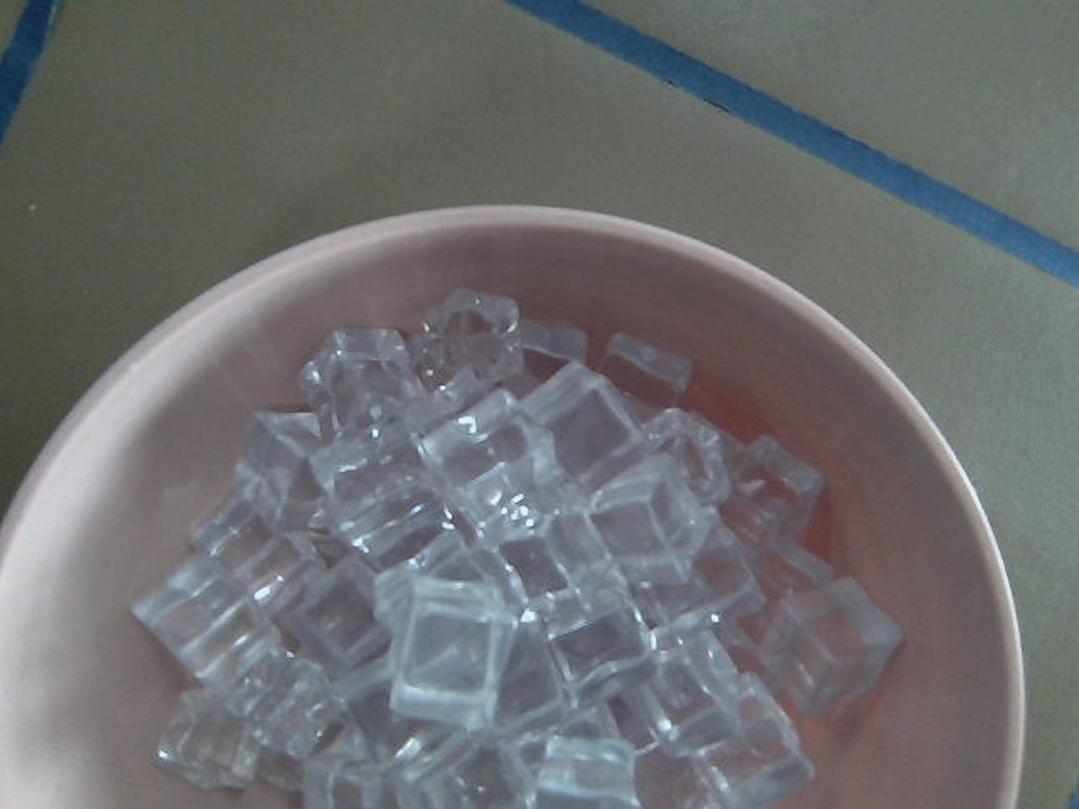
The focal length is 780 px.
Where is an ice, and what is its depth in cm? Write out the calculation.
Location: (199, 614)
Opposite edges: (169, 577), (247, 668)
Size in pixels = √((247 - 169)² + (668 - 577)²) = 120 px
Actual size ≈ 2.9 cm
Distance from the camera = focal length · actual size / size in pixels = 780 · 2.9 / 120 = 18.9 cm
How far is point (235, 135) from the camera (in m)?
0.233
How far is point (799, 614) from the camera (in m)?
0.190
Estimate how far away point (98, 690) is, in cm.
17.4
